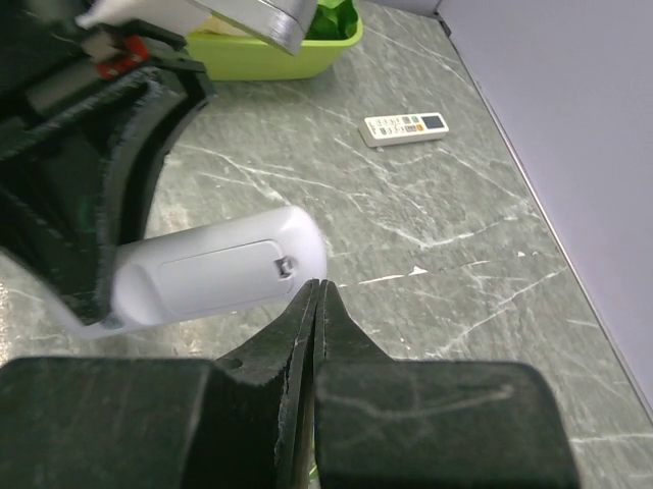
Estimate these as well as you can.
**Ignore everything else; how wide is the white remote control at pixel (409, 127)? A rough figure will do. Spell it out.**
four centimetres

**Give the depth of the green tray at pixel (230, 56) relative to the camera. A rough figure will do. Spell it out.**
forty-two centimetres

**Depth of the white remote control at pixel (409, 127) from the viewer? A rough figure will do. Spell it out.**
fifty-six centimetres

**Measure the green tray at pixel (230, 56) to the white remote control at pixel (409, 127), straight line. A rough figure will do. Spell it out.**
twenty-six centimetres

